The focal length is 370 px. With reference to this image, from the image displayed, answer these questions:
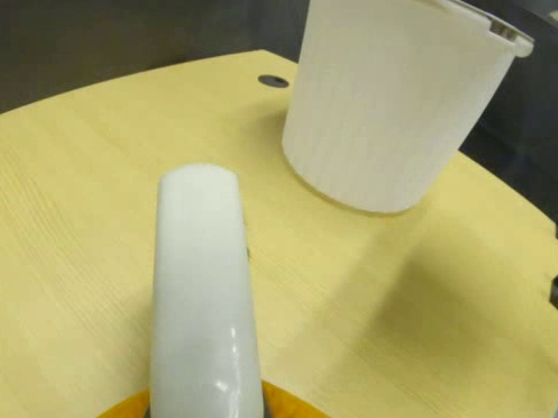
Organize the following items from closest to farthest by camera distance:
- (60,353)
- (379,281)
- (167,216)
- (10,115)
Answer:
(167,216)
(60,353)
(379,281)
(10,115)

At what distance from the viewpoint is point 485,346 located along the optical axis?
31.1 centimetres

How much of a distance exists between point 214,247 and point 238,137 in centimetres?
36.8

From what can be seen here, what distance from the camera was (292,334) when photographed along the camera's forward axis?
0.28m

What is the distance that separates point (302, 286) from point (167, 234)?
196 millimetres

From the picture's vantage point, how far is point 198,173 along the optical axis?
0.542 feet

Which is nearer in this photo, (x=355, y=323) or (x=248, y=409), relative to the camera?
(x=248, y=409)

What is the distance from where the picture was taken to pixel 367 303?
0.32 meters

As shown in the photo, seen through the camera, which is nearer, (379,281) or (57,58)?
(379,281)

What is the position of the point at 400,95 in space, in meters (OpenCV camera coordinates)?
(0.112, -0.113, 0.300)

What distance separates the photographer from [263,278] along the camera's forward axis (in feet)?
1.03

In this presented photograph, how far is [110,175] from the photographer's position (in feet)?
1.21

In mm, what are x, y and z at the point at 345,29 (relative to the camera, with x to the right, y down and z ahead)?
(68, -181, 289)

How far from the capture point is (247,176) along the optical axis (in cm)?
42.1

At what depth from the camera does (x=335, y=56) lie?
0.31 metres

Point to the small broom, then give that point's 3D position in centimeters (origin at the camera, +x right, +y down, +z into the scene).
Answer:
(205, 311), at (-2.5, 4.1, 12.2)

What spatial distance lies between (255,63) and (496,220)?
59.1 cm

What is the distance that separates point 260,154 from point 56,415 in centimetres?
39.1
